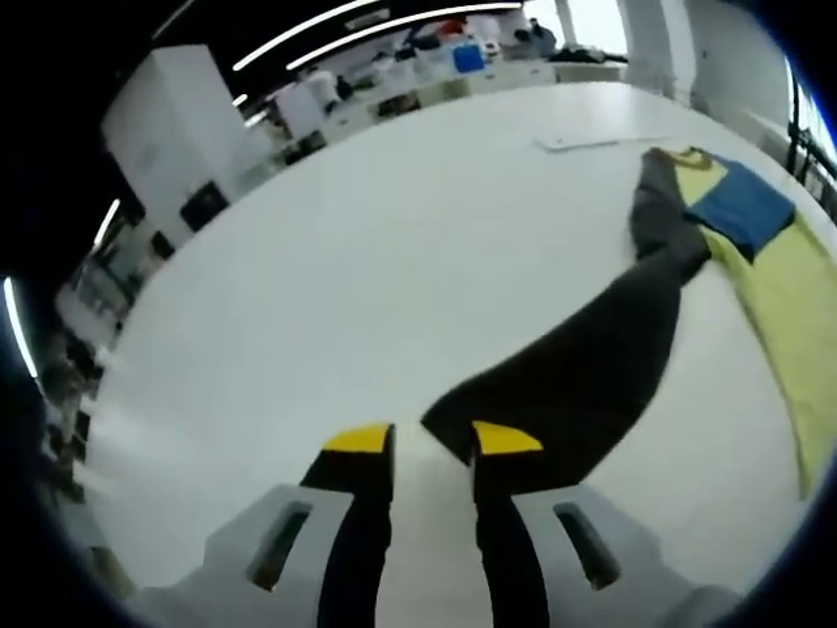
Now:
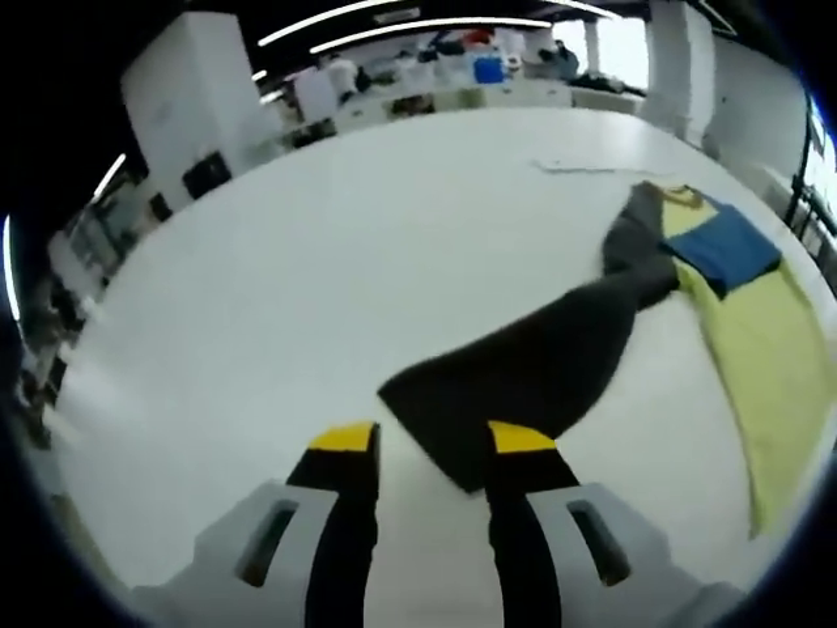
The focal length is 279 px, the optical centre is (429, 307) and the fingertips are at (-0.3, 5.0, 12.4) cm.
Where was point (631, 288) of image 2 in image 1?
[670, 266]
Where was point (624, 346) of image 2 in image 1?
[674, 327]
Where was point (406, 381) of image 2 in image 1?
[456, 399]
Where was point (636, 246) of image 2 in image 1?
[662, 219]
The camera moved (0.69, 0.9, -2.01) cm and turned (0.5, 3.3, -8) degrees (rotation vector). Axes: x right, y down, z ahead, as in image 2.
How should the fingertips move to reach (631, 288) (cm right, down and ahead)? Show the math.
Same point in image 1: (670, 266)
Lens distortion: too large to triangulate
Estimated depth ~ 15.6 cm
Right of the camera ~ 14.0 cm
Down from the camera ~ -1.3 cm
From the fingertips = (right, down, depth) - fingertips = (14.0, -1.3, 15.6) - (-0.3, 5.0, 12.4) = (14.3, -6.3, 3.2) cm
Is that point where the fingertips would close? no
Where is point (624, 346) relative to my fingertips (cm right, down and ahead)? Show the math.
Same point in image 1: (674, 327)
Lens distortion: too large to triangulate
Estimated depth ~ 14.4 cm
Right of the camera ~ 12.4 cm
Down from the camera ~ 2.5 cm
From the fingertips = (right, down, depth) - fingertips = (12.4, 2.5, 14.4) - (-0.3, 5.0, 12.4) = (12.7, -2.5, 2.0) cm
Is that point where the fingertips would close? no
